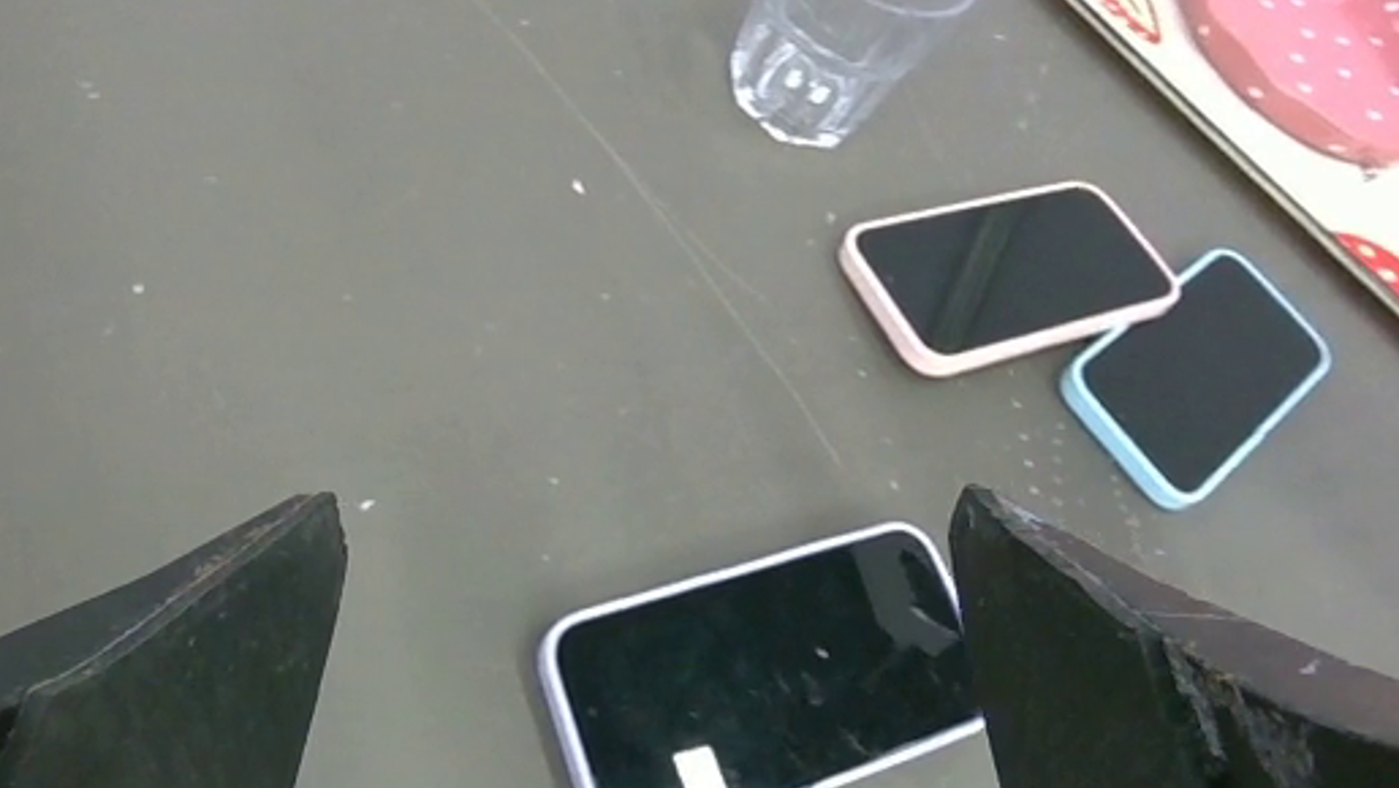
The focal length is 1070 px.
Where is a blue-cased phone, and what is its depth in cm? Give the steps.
Pixel: (1196, 370)
Edge pixels: (1148, 320), (1258, 444)
Apparent size = sqrt((1258 - 1148)**2 + (444 - 320)**2) = 166 px
Real size ~ 7.0 cm
Distance = focal length * real size / apparent size = 1070 * 7.0 / 166 = 45.1 cm
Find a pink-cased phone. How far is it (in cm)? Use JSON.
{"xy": [1009, 267], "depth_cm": 45.5}
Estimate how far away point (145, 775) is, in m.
0.09
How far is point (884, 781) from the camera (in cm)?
34.7
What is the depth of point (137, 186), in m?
0.37
